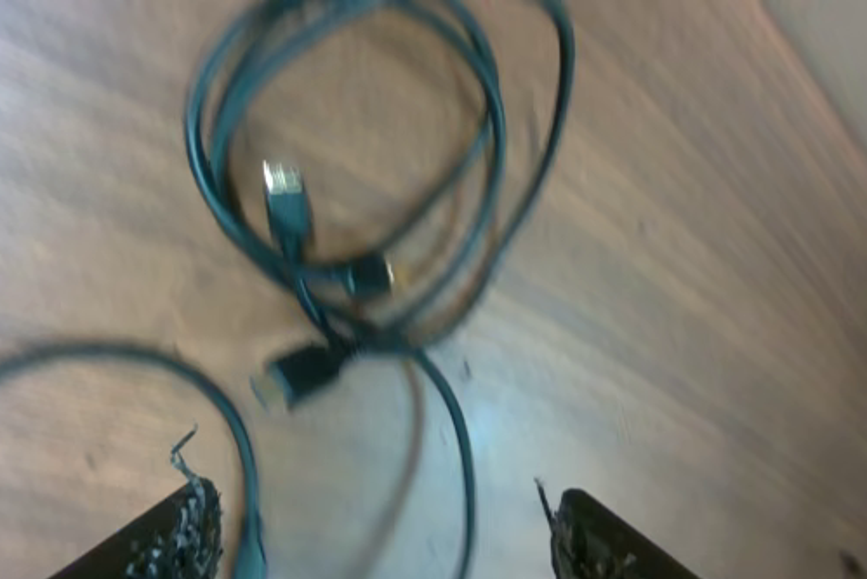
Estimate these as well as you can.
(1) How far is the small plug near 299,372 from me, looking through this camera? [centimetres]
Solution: 24.7 centimeters
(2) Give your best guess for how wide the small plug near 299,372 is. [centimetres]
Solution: 2.1 centimeters
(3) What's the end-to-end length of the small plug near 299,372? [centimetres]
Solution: 3.9 centimeters
